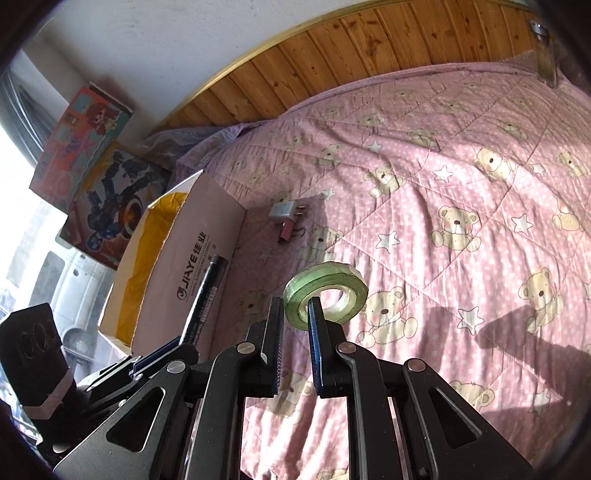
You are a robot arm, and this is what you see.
Q: Pixel (x=362, y=181) or pixel (x=265, y=373): which one is nearer the camera?
A: Pixel (x=265, y=373).
Q: Which has the lower depth value, pixel (x=384, y=245) or pixel (x=172, y=187)?
A: Pixel (x=384, y=245).
Q: What depth would a depth sensor at the camera report for pixel (x=191, y=293)? I need it in inches.
A: 11.3 inches.
Q: Depth of pixel (x=392, y=116) from the viewer? I need it in inches.
A: 14.0 inches.
Q: From the camera, how far is pixel (x=161, y=83)? I need it in inches.
A: 22.1 inches.
